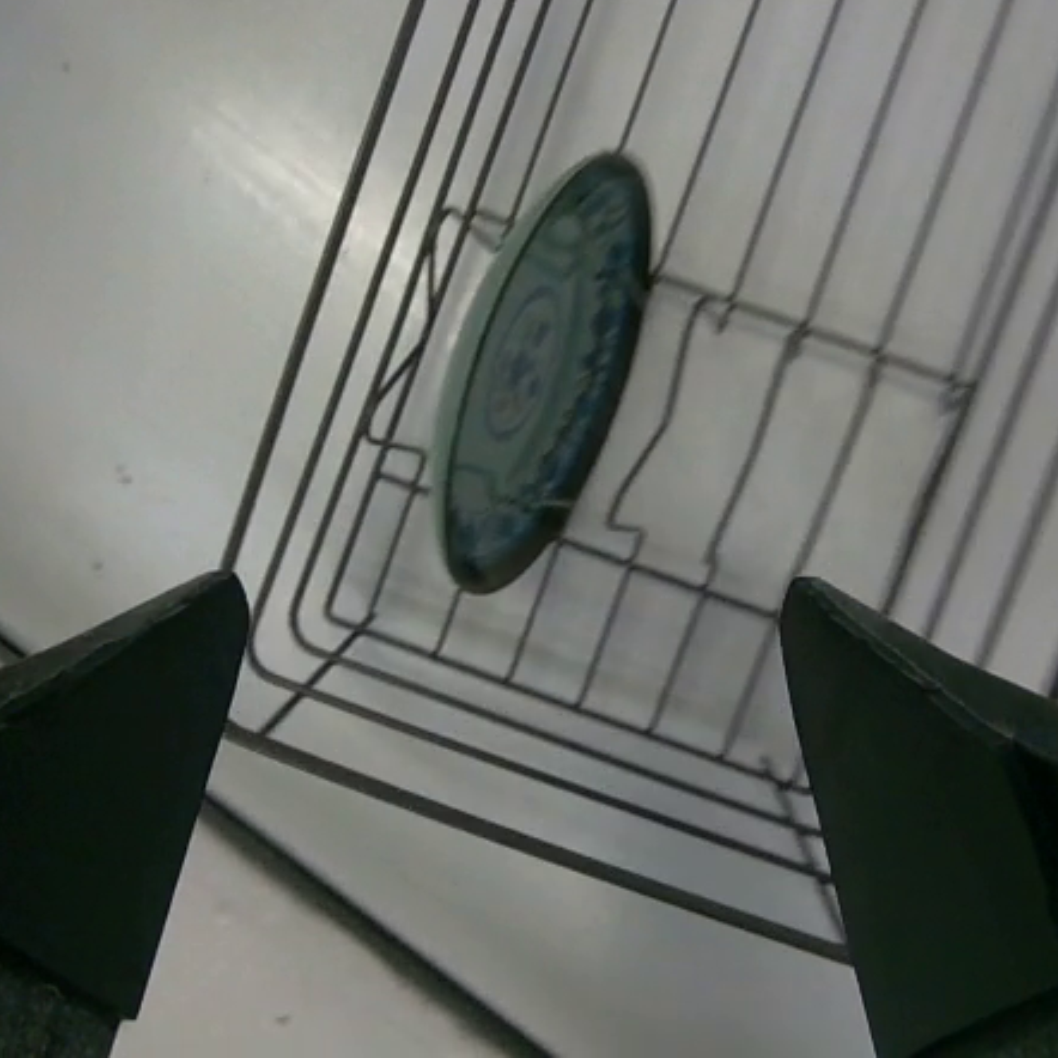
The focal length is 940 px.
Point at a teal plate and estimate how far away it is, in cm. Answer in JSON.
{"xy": [537, 374], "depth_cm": 31.2}
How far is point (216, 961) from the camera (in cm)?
39.1
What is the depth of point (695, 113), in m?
0.372
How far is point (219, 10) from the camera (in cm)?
37.8
